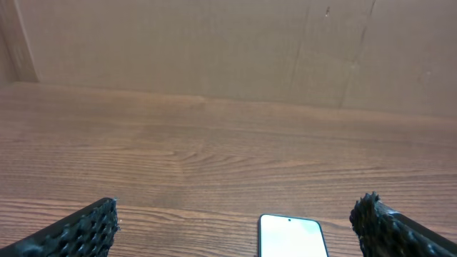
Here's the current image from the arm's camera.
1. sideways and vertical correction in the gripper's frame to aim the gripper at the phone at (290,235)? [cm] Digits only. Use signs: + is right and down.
7.3, 15.9
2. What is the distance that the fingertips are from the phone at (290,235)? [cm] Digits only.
21.0
